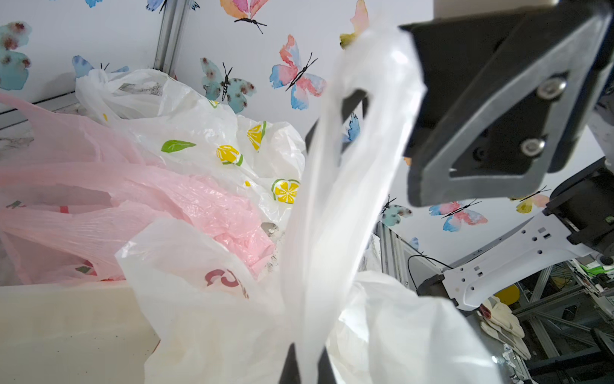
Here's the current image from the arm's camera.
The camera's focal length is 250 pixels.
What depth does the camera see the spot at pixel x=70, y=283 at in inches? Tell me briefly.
Somewhere near 8.7 in.

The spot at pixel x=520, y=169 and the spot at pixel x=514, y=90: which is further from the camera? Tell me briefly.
Farther: the spot at pixel x=520, y=169

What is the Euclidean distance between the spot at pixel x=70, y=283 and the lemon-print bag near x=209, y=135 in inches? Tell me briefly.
Estimated: 10.8 in.

